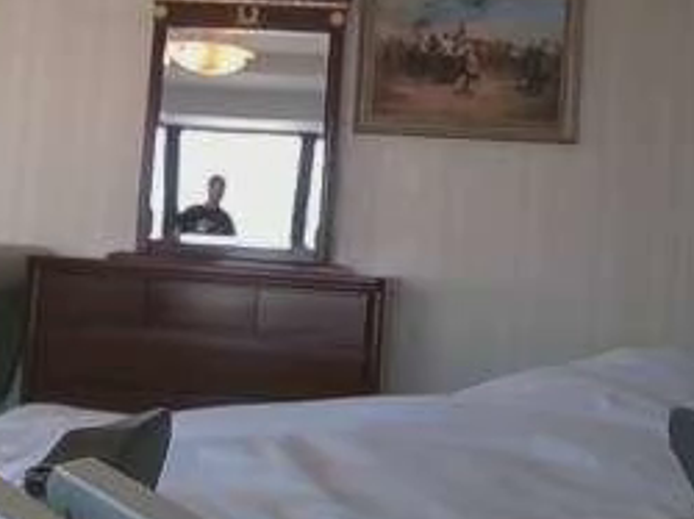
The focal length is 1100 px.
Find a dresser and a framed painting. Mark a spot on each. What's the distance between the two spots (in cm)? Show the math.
Dresser: at (131, 331), depth ≈ 350.6 cm
Framed painting: at (464, 54), depth ≈ 395.2 cm
Gap in the image plane ≈ 145.2 cm
Depth gap = 395.2 − 350.6 = 44.6 cm
Total distance = √(gap in the image plane² + depth gap²) = √(145.2² + 44.6²) = 151.9 cm
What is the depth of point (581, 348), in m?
3.838
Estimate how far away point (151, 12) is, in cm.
406.6
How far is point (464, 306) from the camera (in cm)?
389.3
